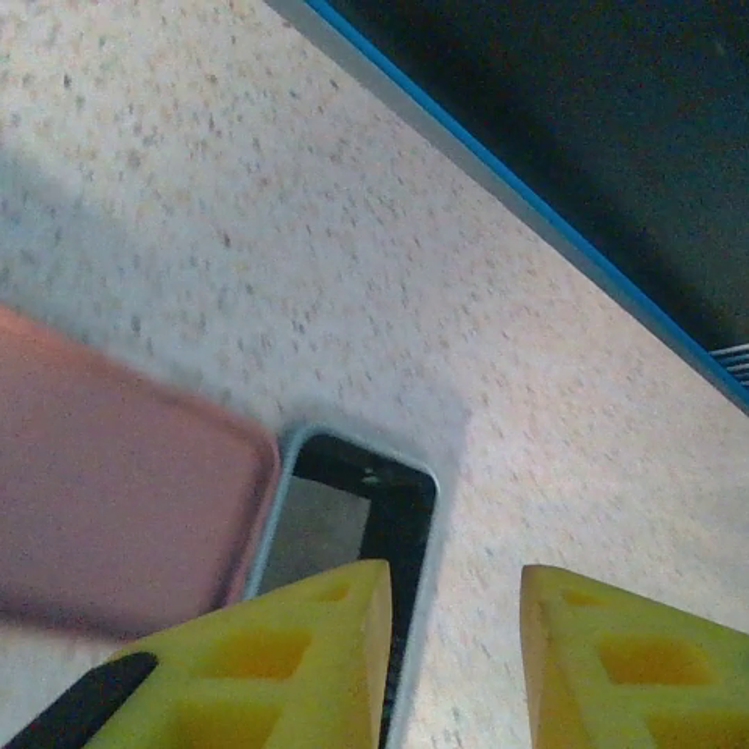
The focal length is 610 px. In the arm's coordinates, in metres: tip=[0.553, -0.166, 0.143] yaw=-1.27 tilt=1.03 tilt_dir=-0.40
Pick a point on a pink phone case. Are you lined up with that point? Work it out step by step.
Pink phone case: at (89, 486)
Where the gripper would land if it went straight down: (142, 560)
Gap right in the picture: about -0.017 m
Gap up in the picture: about 0.021 m
Picture right, in the arm's axes = (cos(yaw), sin(yaw)) = (cos(-1.27), sin(-1.27)) = (0.296, -0.955)
Picture up, in the arm's axes = (-sin(yaw), cos(yaw)) = (0.955, 0.296)
Move = gap right * picture right + gap up * picture up = -0.017 * (0.296, -0.955) + 0.021 * (0.955, 0.296) = (0.015, 0.022) m
New position = tip + move = (0.553, -0.166) + (0.015, 0.022) = (0.568, -0.144) m
Length of the move = sqrt(0.015^2 + 0.022^2) = 0.027 m
Lined up (within 0.02 m)? 0.027 >= 0.02, so no
